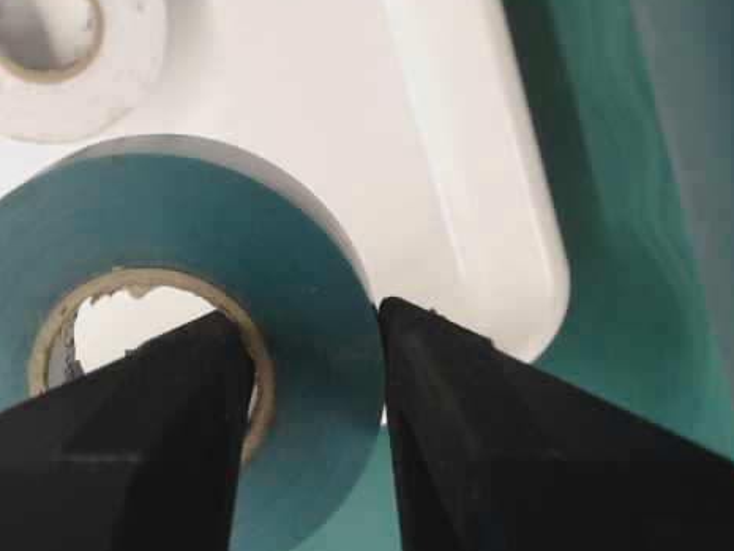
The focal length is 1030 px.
> Estimate the camera's range to point (x=365, y=2).
~0.366 meters
> What's the camera's distance to point (x=112, y=446)?
~0.094 meters
> closer one? point (x=52, y=160) / point (x=144, y=169)
Point (x=144, y=169)
> Depth reading at point (x=477, y=433)?
~0.097 meters
